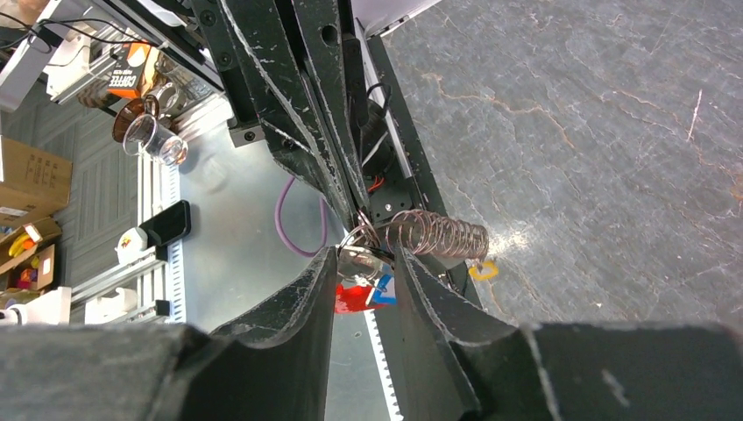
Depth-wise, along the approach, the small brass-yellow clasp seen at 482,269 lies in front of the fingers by 17 cm.
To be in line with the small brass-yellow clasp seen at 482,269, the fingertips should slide 15 cm right.
